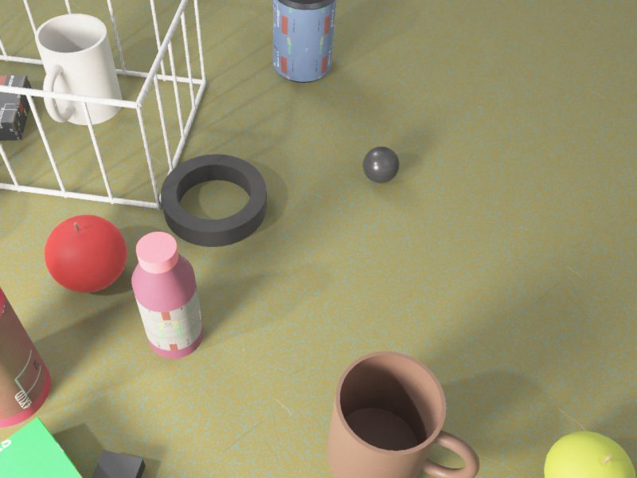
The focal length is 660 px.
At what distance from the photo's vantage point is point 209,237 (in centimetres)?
65.3

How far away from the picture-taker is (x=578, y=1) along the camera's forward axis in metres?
0.979

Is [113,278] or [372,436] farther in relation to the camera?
[113,278]

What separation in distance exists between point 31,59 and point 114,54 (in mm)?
99

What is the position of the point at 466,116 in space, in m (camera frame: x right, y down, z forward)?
(0.180, -0.149, 0.808)

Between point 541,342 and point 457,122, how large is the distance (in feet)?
0.991

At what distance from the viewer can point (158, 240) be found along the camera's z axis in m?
0.505

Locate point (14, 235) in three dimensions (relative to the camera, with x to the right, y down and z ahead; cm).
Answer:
(-30.3, -0.4, 66.1)

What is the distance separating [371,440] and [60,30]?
55.1 centimetres

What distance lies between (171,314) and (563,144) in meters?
0.510

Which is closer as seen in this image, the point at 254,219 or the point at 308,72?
the point at 254,219

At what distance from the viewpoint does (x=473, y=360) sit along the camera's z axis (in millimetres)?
601

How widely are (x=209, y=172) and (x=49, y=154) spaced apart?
0.158m

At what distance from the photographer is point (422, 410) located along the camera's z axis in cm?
51.8

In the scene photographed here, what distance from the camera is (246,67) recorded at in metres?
0.845

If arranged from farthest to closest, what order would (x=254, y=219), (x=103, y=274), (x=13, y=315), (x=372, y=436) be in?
1. (x=254, y=219)
2. (x=103, y=274)
3. (x=372, y=436)
4. (x=13, y=315)

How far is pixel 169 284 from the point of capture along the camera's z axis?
51.1 cm

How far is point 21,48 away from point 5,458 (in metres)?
0.558

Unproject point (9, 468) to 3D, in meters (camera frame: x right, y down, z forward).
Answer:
(-0.225, 0.167, 0.485)

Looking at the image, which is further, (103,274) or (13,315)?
(103,274)

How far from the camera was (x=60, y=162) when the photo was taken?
2.380ft

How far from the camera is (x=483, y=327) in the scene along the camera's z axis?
623 mm

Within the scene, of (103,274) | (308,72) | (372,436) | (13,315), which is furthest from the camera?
(308,72)
